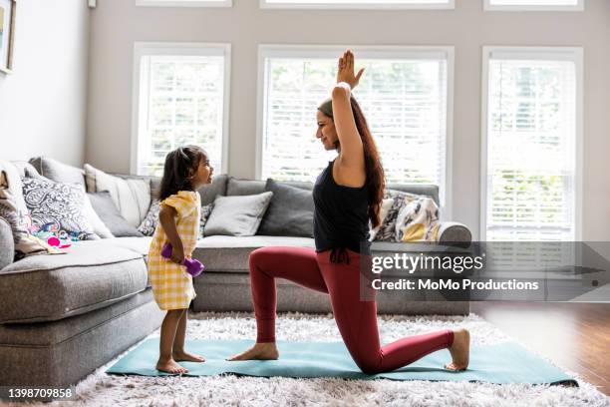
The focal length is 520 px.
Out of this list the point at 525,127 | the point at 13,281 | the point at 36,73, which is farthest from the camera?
the point at 525,127

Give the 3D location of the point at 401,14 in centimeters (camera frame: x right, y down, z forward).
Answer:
(89, -175, 481)

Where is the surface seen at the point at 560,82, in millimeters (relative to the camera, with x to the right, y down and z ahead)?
(2348, -1112, 4766)

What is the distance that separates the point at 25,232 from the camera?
2252 millimetres

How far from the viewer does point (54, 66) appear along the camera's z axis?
430 centimetres

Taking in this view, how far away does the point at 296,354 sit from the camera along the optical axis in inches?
95.5

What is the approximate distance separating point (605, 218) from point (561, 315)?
150 cm

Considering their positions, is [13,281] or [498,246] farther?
[498,246]

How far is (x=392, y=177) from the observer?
481cm

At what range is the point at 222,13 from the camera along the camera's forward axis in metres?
4.87

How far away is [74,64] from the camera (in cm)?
463

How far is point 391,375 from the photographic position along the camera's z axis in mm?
2115

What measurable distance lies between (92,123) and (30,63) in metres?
1.02

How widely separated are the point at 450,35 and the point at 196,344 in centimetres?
367

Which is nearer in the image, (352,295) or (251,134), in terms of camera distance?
(352,295)

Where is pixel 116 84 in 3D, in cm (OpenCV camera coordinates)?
(-179, -113, 492)

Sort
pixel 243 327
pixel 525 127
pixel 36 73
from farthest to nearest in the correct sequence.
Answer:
pixel 525 127, pixel 36 73, pixel 243 327

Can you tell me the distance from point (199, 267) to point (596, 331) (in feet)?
8.26

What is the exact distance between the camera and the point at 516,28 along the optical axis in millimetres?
4773

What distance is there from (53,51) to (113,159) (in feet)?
3.53

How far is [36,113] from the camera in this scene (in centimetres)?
408

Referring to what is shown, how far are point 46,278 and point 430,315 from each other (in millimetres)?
2430

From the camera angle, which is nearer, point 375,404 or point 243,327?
point 375,404
